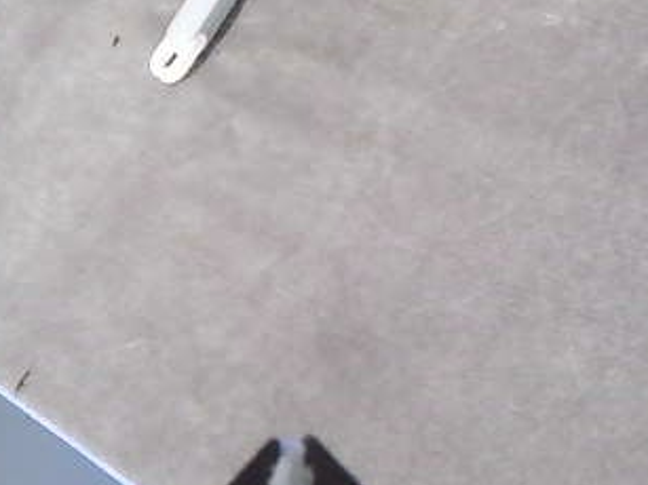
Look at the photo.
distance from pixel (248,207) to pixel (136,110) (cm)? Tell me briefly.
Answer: Best guess: 7.9 centimetres.
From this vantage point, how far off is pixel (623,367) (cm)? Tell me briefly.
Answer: Estimated at 29.6 centimetres.
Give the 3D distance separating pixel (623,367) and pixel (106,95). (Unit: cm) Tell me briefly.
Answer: Straight line: 24.8 centimetres.
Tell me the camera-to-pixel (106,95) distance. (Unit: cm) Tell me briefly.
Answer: It's about 42.0 centimetres away.
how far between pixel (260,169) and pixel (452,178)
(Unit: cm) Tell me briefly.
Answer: Around 7.8 centimetres, point to point.
